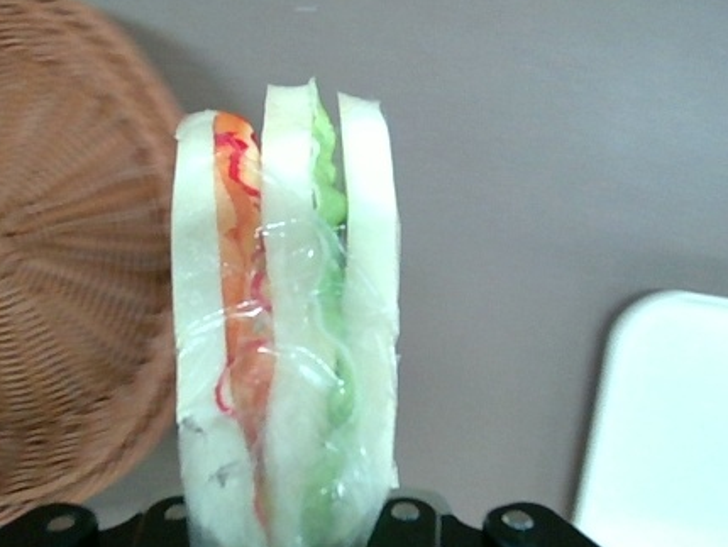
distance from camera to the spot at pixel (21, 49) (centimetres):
34.6
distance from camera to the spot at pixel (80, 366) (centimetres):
37.3
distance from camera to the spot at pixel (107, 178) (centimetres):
35.4
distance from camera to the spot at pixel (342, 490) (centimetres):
12.4
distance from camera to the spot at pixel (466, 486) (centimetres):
37.8
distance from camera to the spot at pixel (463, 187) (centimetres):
35.4
